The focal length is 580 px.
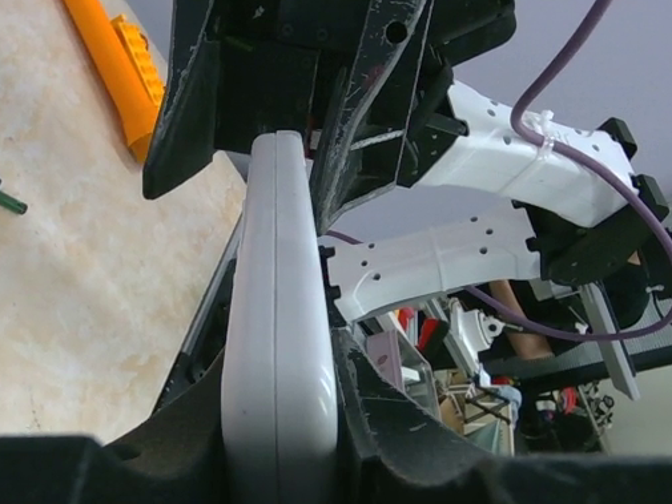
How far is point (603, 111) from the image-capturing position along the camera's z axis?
2.564 ft

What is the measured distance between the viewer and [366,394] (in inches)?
4.15

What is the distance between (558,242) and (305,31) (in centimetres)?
35.3

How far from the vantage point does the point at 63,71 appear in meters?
0.55

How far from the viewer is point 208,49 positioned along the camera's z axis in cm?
21.8

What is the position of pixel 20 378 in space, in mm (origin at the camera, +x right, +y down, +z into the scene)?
(-227, 91, 393)

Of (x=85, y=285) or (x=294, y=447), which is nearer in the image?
(x=294, y=447)

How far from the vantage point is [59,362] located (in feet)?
1.41

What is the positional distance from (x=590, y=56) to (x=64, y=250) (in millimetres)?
656

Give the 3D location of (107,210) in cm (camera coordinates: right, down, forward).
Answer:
(-21.9, -3.9, 53.5)

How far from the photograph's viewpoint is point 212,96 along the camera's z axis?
23.1 centimetres

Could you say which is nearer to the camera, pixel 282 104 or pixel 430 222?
pixel 282 104

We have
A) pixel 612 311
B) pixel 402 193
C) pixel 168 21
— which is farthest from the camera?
pixel 612 311

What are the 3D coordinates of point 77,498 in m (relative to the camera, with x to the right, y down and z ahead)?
(-0.015, 0.014, 0.032)

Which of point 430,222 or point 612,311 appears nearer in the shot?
point 430,222

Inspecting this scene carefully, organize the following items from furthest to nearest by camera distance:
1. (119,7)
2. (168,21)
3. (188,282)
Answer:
(168,21) → (119,7) → (188,282)

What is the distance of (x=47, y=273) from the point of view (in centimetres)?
44.6

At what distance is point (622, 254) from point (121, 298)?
43.8 cm

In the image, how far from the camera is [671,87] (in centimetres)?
75.5

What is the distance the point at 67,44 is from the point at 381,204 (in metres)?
0.50

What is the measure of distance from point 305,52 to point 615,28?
2.037ft

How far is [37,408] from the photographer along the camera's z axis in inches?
15.64

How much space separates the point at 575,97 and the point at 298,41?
637 mm
